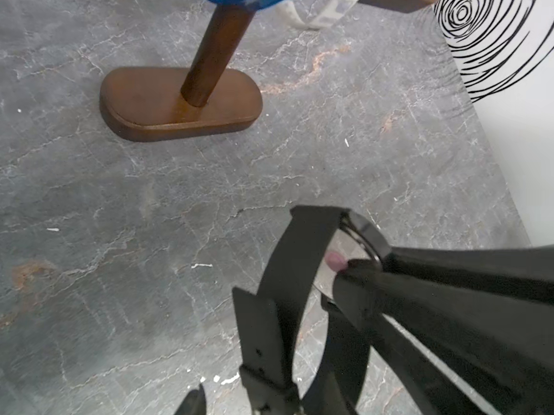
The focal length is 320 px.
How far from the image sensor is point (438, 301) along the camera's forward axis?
3.47 inches

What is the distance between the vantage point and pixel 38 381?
0.514 feet

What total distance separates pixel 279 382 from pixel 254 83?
237mm

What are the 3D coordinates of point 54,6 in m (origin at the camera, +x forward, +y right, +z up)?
(0.219, -0.153, 0.129)

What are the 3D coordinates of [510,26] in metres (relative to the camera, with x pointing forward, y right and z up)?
(0.551, 0.379, 0.275)

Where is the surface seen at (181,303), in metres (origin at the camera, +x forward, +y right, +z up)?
(0.207, -0.063, -0.060)

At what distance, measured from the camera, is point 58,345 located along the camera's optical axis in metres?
0.17

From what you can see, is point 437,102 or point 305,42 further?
point 437,102

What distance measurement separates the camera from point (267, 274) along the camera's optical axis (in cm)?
10.7

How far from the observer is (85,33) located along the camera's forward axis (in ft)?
0.74

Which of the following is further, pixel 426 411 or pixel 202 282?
pixel 202 282

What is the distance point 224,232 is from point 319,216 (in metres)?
0.14

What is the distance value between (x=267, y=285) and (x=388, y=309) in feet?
0.13

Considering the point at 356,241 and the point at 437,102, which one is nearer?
the point at 356,241

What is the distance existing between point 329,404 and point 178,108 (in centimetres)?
20.3

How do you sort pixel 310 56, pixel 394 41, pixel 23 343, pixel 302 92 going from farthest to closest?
pixel 394 41
pixel 310 56
pixel 302 92
pixel 23 343

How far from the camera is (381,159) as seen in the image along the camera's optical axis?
37.3 cm

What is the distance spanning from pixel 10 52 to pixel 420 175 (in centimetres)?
40.7

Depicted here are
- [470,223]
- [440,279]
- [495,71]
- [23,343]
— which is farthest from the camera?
[495,71]

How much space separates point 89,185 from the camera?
0.20 m

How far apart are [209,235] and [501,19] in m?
0.62

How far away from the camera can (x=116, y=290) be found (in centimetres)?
18.9

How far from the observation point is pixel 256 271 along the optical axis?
0.24 meters
